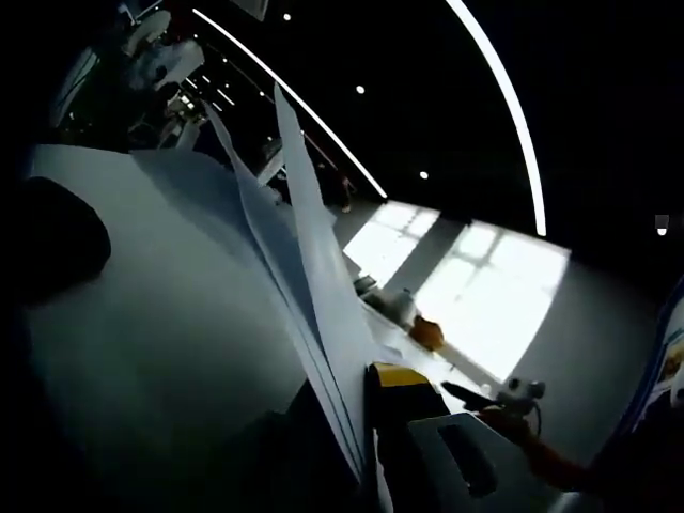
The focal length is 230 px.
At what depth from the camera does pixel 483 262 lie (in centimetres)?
268.2

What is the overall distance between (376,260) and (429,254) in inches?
40.28

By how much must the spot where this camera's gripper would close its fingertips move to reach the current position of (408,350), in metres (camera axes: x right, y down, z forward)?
(0.203, 0.339, 0.759)

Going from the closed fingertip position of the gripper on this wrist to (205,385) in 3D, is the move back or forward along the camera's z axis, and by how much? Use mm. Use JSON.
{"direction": "back", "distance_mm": 31}

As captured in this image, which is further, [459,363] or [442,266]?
[442,266]

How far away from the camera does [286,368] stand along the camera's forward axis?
17.9 centimetres

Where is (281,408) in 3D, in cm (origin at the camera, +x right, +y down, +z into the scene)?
(-5.6, 10.5, 12.4)

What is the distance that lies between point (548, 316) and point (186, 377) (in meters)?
2.695

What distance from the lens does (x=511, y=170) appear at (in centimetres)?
203.2

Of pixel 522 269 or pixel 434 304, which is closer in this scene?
pixel 522 269

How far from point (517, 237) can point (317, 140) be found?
453.6cm

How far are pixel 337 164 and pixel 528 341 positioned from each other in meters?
5.251

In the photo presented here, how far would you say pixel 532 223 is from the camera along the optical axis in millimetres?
2420

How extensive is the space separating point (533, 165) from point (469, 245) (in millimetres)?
1683

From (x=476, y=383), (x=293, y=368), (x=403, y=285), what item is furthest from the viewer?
(x=403, y=285)

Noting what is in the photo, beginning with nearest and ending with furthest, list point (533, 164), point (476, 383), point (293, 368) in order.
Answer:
point (293, 368) < point (533, 164) < point (476, 383)

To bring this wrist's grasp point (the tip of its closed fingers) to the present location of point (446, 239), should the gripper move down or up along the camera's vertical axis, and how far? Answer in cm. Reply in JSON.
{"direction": "up", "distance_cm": 32.3}

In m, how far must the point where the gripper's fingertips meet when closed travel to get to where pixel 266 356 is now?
0.101

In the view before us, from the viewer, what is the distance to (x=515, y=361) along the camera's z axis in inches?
67.65

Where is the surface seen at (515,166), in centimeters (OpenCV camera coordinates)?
(172.1, -101.9, 193.5)

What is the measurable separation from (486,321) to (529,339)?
1.902 ft

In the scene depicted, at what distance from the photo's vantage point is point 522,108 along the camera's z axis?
3.546 ft

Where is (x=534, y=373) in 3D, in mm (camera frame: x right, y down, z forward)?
(1697, 1134, 1495)

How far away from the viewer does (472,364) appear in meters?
2.019

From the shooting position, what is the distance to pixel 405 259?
3.598 m

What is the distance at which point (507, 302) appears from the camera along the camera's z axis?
2.165m

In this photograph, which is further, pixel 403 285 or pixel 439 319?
pixel 403 285
